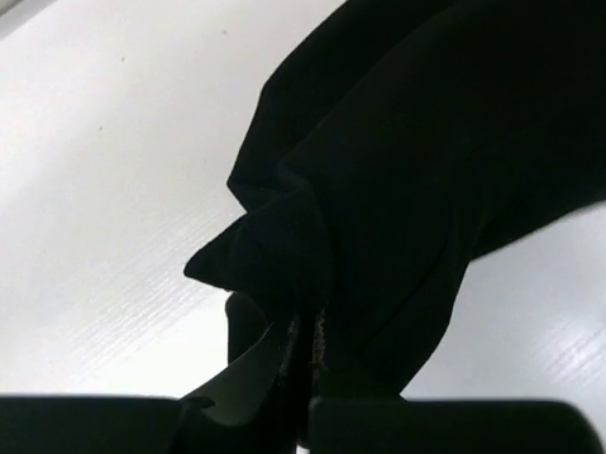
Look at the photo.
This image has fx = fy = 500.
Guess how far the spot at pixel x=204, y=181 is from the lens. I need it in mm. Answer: 398 mm
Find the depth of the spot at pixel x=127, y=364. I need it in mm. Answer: 384 mm
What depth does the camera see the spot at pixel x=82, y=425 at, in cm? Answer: 3.3 cm
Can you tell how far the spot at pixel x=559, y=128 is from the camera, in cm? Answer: 15.3 cm
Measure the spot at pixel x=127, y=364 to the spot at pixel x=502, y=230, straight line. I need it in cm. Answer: 31.8 cm
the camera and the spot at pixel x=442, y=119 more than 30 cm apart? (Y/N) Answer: N
